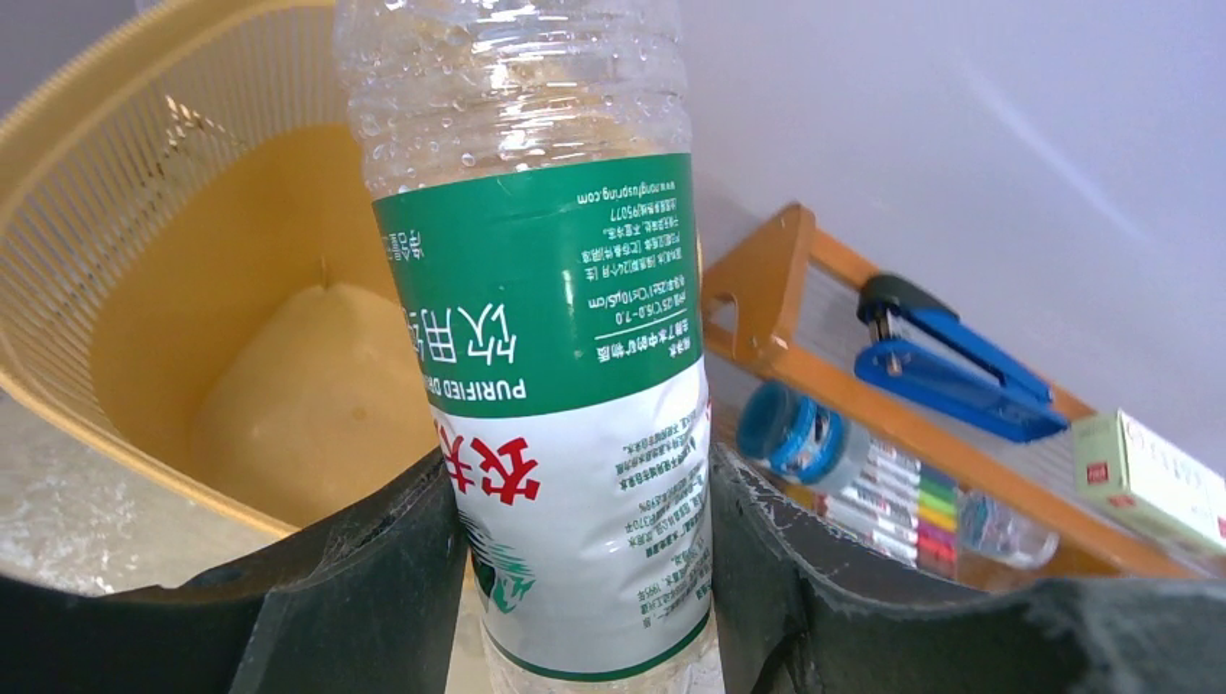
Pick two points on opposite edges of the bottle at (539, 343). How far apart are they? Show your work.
True size ≈ 4.8 cm
Edge pixels: (418, 352), (701, 332)
Size in pixels = sqrt((701 - 418)^2 + (352 - 332)^2) = 284 px
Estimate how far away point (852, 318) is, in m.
0.361
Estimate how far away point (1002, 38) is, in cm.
29.3
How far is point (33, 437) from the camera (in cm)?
40.9
